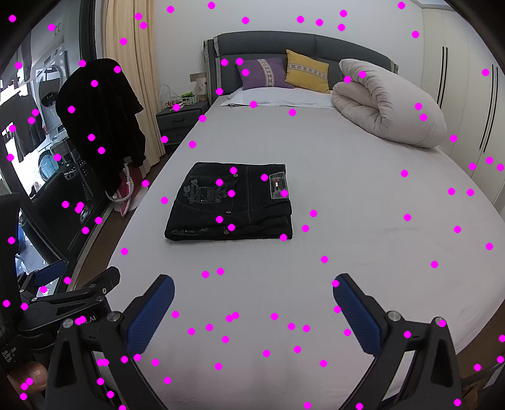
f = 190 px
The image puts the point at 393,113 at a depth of 0.610 meters.
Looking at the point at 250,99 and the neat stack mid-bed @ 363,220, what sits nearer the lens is the neat stack mid-bed @ 363,220.
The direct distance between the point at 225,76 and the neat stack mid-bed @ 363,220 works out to 1.704 meters.
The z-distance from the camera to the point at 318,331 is 0.225 meters.
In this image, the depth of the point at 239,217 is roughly 0.355 meters.
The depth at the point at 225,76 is 1.395 meters.
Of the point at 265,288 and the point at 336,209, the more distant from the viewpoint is the point at 336,209.
